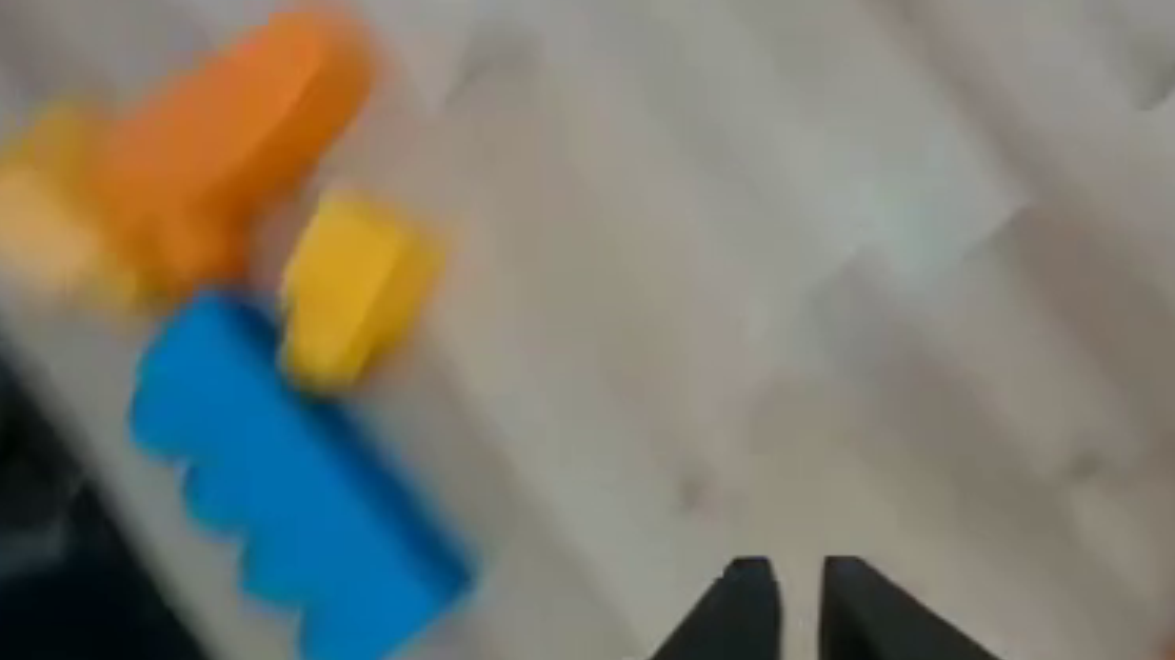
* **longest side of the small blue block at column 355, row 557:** 12.7 cm
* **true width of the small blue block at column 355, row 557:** 5.5 cm
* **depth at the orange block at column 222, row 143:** 32.2 cm
